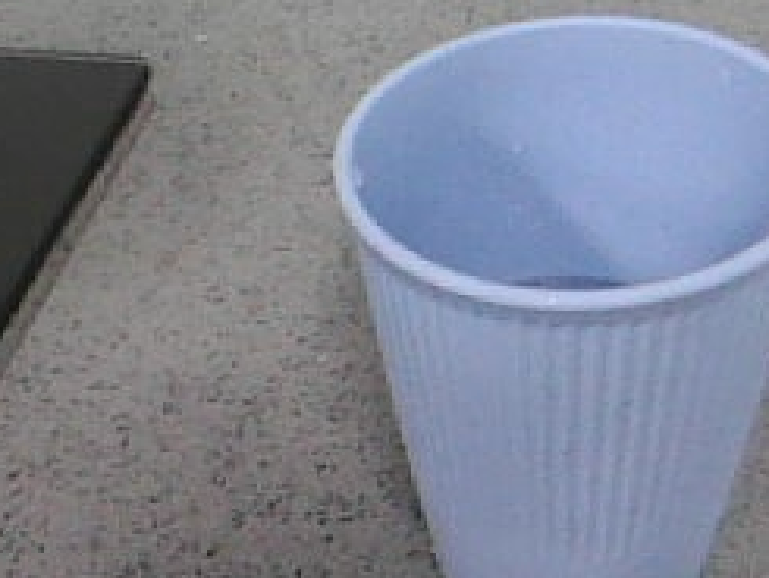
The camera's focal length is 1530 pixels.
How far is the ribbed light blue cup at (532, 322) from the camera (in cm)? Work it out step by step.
Real size ≈ 11.5 cm
Edge pixels: (448, 575), (633, 20)
Apparent size = √((633 − 448)² + (575 − 20)²) = 585 px
Distance from the camera = focal length × real size ÷ apparent size = 1530 × 11.5 ÷ 585 = 30.1 cm
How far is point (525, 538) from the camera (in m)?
0.289
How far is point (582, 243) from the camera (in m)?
0.319
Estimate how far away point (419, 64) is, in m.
0.291
